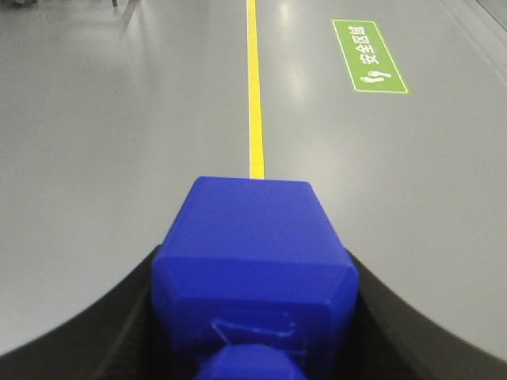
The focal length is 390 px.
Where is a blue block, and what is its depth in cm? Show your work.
Pixel: (254, 268)
Endpoints: (153, 265), (357, 285)
Size in pixels = sqrt((357 - 153)^2 + (285 - 265)^2) = 205 px
Physical size: about 5.1 cm
Distance from the camera = focal length * physical size / size in pixels = 390 * 5.1 / 205 = 9.7 cm
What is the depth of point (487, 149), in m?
1.696
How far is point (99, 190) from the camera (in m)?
1.386
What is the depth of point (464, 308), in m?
1.174
